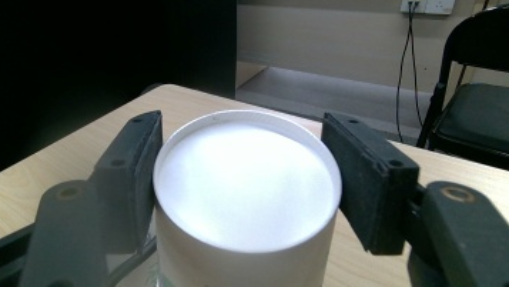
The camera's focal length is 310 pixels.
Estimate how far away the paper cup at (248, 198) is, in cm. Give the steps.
Physical span: about 4.6 cm
Endpoints: (157, 198), (338, 198)
Span in pixels = 338 - 157 = 181 px
Distance from the camera = focal length * physical span / span in pixels = 310 * 4.6 / 181 = 7.9 cm
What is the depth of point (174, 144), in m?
0.094
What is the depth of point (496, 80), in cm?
115.5
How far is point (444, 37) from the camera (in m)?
1.186
